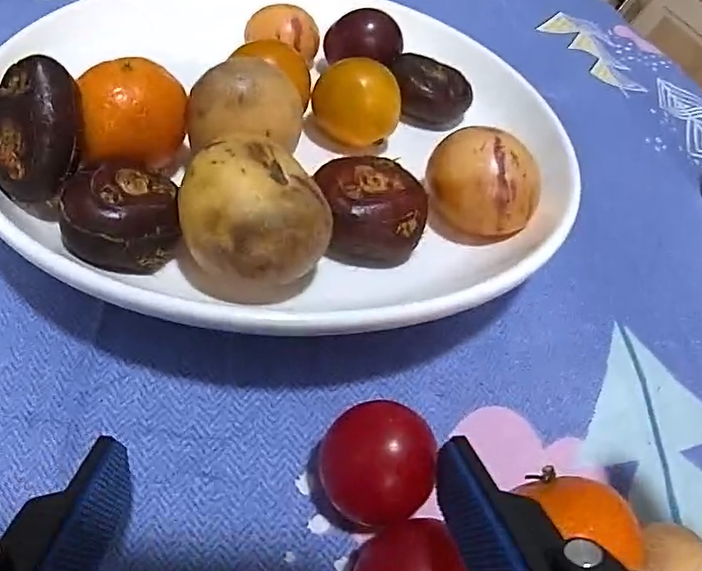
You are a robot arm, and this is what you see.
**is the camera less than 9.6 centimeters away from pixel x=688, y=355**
no

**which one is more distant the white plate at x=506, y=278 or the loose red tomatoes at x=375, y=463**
the white plate

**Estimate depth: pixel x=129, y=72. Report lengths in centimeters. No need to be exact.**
~16 centimeters

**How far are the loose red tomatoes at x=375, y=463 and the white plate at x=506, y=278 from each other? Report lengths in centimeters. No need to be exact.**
~6 centimeters

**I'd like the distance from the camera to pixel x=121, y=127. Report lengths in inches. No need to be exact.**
~6 inches

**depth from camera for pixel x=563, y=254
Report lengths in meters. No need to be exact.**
~0.23 meters

